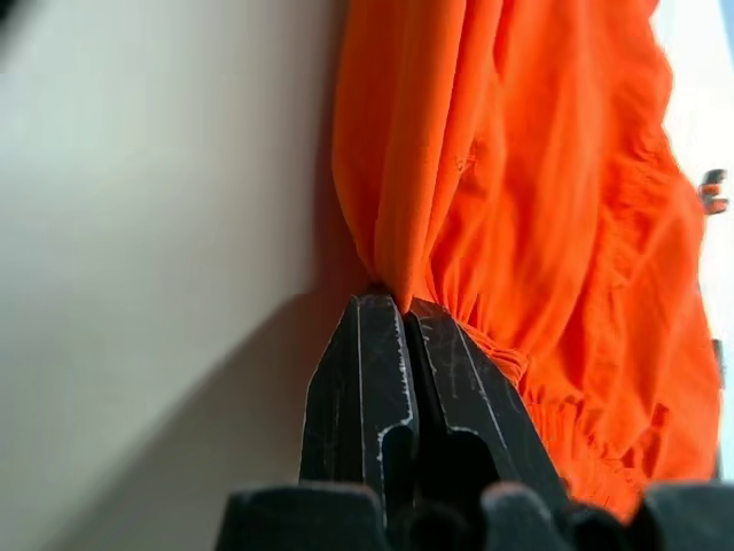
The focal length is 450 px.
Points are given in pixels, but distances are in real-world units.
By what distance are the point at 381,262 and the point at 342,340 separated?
19 millimetres

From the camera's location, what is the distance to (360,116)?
89 millimetres

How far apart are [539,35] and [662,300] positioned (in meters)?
0.12

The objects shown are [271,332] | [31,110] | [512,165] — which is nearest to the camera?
[31,110]

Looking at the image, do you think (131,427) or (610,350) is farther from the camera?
(610,350)

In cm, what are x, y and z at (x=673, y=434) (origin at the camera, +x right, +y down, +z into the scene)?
(12.7, 6.6, 18.2)

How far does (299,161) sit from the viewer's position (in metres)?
0.10

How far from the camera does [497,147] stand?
0.384 ft

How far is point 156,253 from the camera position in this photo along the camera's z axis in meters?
0.08

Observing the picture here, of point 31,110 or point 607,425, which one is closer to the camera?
point 31,110

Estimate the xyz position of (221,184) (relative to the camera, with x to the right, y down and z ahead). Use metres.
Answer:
(-0.027, -0.017, 0.088)

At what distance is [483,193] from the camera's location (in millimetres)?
112

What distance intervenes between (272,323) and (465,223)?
0.166 ft

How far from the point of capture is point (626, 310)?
17.1 cm

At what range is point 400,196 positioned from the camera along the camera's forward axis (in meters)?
0.08

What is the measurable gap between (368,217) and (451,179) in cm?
2.0

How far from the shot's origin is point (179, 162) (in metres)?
0.08

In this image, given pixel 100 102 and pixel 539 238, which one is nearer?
pixel 100 102

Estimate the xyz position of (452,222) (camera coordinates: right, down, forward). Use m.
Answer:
(0.021, -0.012, 0.107)

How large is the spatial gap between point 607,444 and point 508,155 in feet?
0.35

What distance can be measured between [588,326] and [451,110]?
98 mm

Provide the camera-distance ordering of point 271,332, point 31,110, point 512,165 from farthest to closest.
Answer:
point 512,165
point 271,332
point 31,110

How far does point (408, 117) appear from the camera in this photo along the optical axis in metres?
0.08
